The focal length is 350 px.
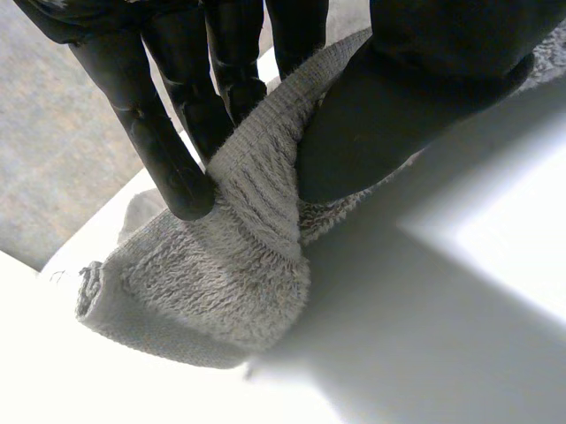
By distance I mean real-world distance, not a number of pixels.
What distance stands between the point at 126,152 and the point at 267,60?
32.5 cm

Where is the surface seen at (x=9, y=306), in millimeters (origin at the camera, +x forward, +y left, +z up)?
(534, 426, -142)

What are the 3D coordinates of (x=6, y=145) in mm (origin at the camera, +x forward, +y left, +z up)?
(587, 473, 119)

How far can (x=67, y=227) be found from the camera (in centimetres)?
67.0

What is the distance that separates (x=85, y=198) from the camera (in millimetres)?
664

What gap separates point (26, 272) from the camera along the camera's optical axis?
63.4cm

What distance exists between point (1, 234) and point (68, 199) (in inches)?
5.11

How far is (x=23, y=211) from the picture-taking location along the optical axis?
0.631m

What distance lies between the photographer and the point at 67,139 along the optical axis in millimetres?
618

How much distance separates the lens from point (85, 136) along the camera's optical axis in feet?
2.061

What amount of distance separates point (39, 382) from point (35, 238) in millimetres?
378

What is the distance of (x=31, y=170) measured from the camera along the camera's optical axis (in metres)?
0.613

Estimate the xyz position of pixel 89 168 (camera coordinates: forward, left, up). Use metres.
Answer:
(0.649, 0.365, 0.088)

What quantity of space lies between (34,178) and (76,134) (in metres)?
0.109

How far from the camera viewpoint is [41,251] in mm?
666

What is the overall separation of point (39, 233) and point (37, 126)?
7.94 inches

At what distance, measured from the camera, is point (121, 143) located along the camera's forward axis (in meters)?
0.657

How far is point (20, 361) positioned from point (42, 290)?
13.8cm
